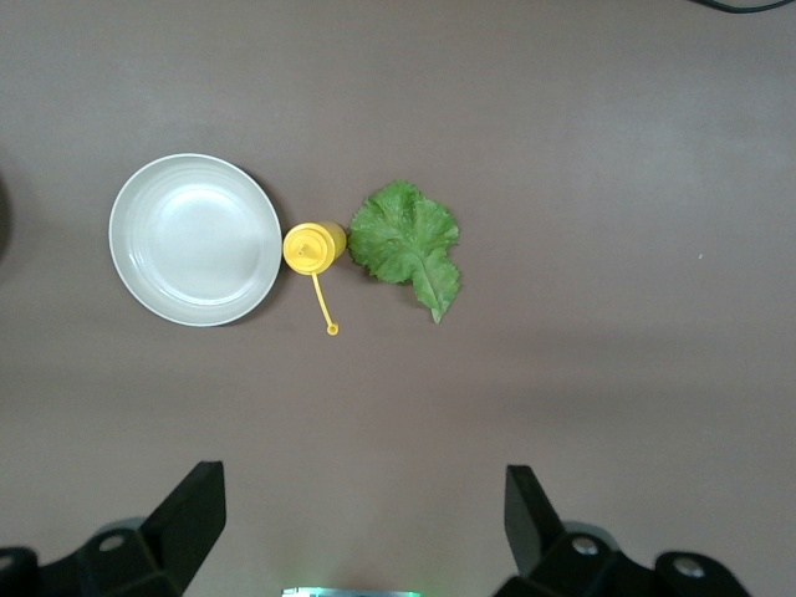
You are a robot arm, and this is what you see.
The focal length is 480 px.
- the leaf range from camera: 56.7 cm.
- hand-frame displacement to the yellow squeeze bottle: Left by 6.3 cm, up by 7.7 cm, forward by 27.4 cm.
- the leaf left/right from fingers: Right by 1.6 cm.
